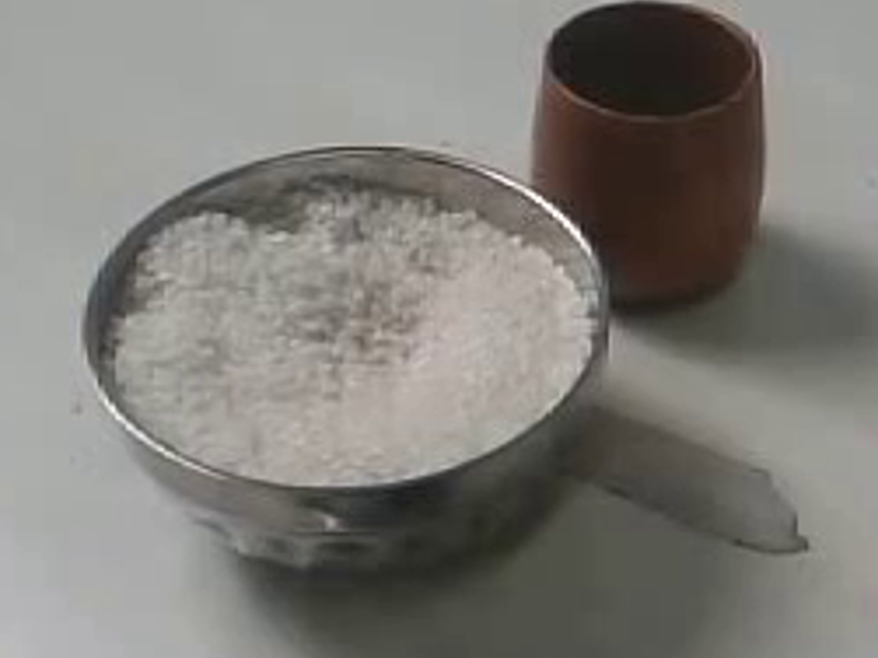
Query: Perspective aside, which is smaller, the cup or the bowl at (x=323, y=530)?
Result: the cup
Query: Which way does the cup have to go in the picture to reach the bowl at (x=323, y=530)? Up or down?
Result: down
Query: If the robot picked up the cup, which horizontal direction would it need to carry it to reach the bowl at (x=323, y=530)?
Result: left
